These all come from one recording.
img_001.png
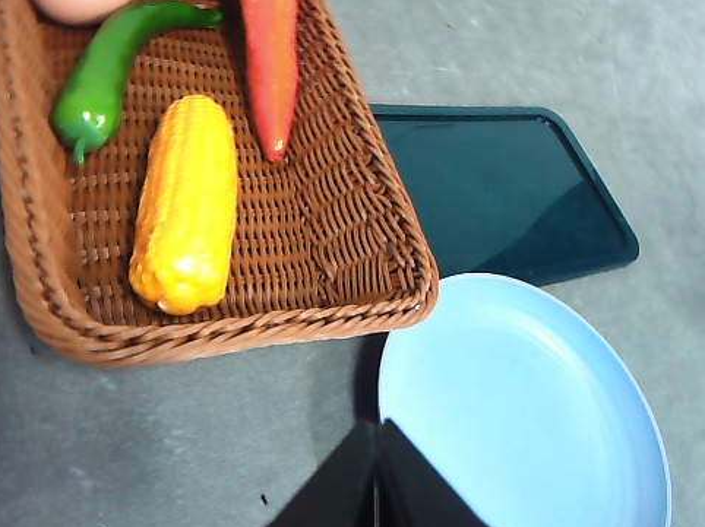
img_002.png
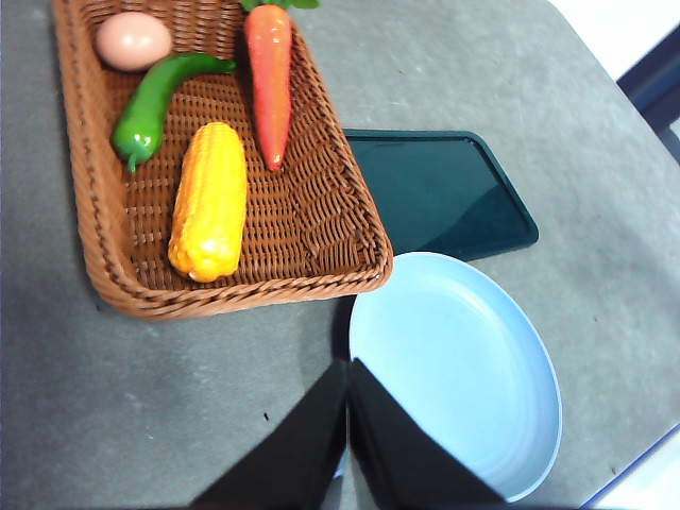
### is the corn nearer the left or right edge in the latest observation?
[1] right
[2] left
2

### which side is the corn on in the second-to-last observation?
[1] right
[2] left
2

